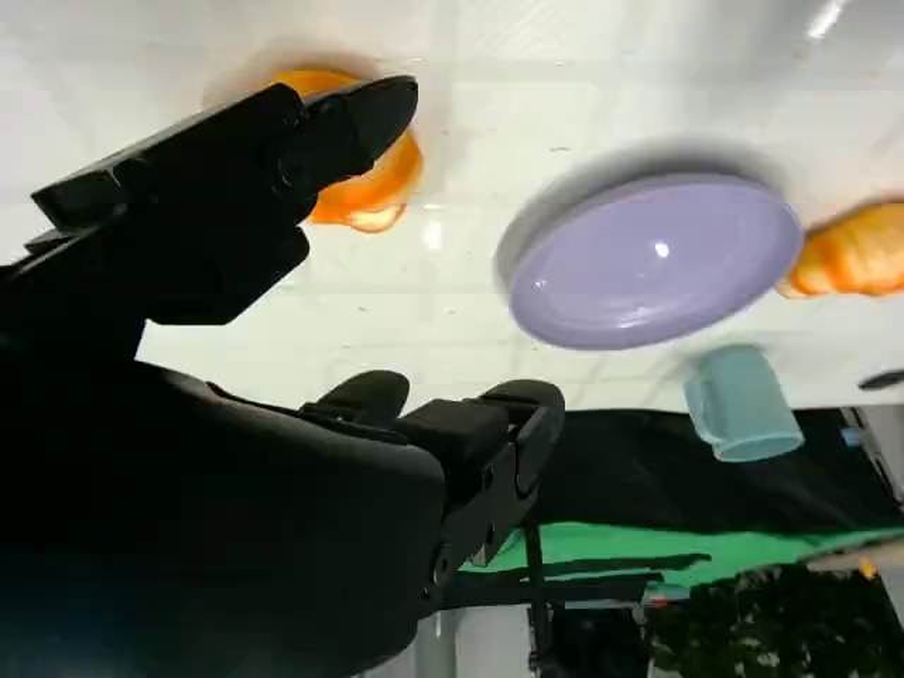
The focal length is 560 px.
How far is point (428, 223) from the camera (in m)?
0.353
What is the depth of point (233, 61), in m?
0.244
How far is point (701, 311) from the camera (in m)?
0.449
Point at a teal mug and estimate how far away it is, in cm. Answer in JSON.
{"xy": [740, 404], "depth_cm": 52.1}
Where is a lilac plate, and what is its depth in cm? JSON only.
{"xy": [650, 262], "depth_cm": 40.6}
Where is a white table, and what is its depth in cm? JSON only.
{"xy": [423, 295], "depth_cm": 42.2}
